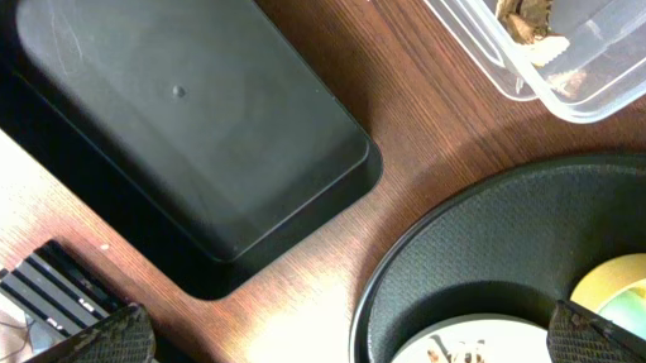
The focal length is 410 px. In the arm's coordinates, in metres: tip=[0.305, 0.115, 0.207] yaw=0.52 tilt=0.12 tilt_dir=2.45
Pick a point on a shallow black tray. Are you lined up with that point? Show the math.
Shallow black tray: pixel (202, 141)
Where the gripper would land: (365, 130)
Offset right in the image ≈ -0.123 m
Offset up in the image ≈ -0.015 m
Image right, in the arm's axes = (cos(yaw), sin(yaw)) = (cos(0.52), sin(0.52)) = (0.868, 0.497)
Image up, in the arm's axes = (-sin(yaw), cos(yaw)) = (-0.497, 0.868)
Move = offset right * image right + offset up * image up = -0.123 * (0.868, 0.497) + (-0.015) * (-0.497, 0.868) = (-0.099, -0.074) m
Target = tip + move = (0.305, 0.115) + (-0.099, -0.074) = (0.206, 0.041) m
Length of the move = sqrt((-0.099)^2 + (-0.074)^2) = 0.124 m
Lined up (within 0.02 m)? 0.124 >= 0.02, so no
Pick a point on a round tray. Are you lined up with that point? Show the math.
Round tray: pixel (497, 254)
Where the gripper would land: (365, 130)
Offset right in the image ≈ 0.109 m
Offset up in the image ≈ -0.104 m
Image right, in the arm's axes = (cos(yaw), sin(yaw)) = (cos(0.52), sin(0.52)) = (0.868, 0.497)
Image up, in the arm's axes = (-sin(yaw), cos(yaw)) = (-0.497, 0.868)
Move = offset right * image right + offset up * image up = 0.109 * (0.868, 0.497) + (-0.104) * (-0.497, 0.868) = (0.146, -0.036) m
Target = tip + move = (0.305, 0.115) + (0.146, -0.036) = (0.451, 0.079) m
Length of the move = sqrt(0.146^2 + (-0.036)^2) = 0.150 m
Lined up (within 0.02 m)? 0.150 >= 0.02, so no
